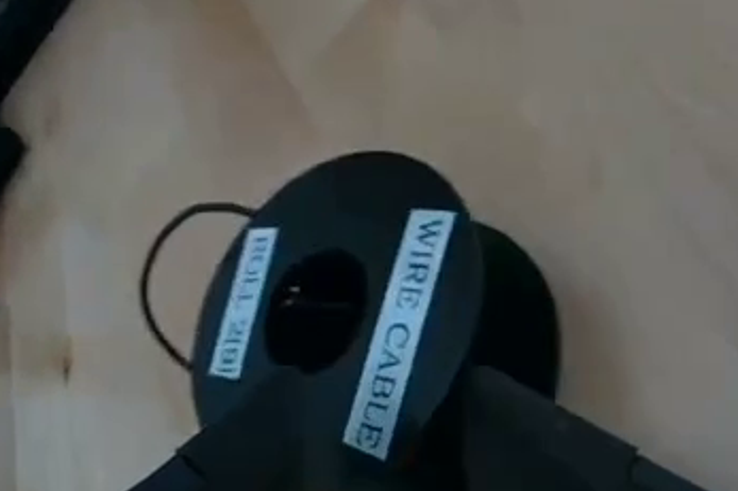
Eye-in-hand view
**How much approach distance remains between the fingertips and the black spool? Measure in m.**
Roughly 0.031 metres ahead of the tips.

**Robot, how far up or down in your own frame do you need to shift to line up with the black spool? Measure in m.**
About 0.023 metres up.

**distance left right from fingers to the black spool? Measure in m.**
Should be 0.002 metres to the left.

